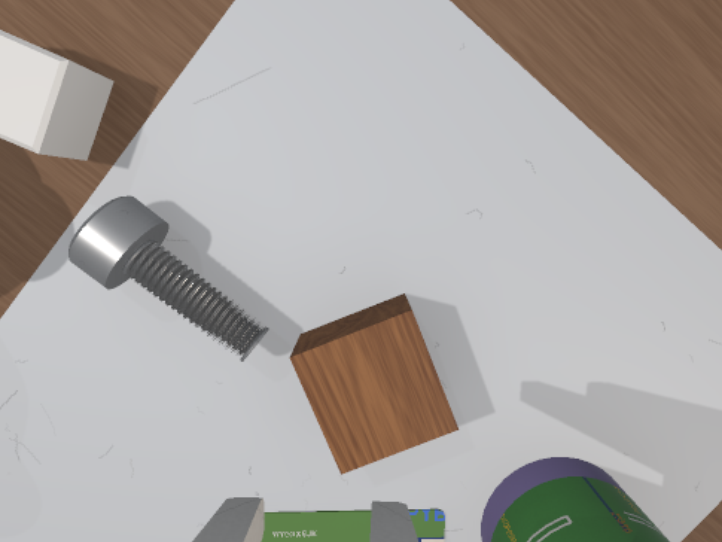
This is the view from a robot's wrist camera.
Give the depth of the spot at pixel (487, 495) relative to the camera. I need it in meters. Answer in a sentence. From where the picture was taken, the spot at pixel (487, 495) is about 0.206 meters away.
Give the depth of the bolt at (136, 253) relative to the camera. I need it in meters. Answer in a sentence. From where the picture was taken, the bolt at (136, 253) is about 0.169 meters away.
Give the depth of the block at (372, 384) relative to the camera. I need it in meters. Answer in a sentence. From where the picture was taken, the block at (372, 384) is about 0.168 meters away.
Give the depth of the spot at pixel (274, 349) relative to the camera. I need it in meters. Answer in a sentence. From where the picture was taken, the spot at pixel (274, 349) is about 0.197 meters away.
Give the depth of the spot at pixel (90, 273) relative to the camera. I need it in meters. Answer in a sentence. From where the picture was taken, the spot at pixel (90, 273) is about 0.167 meters away.
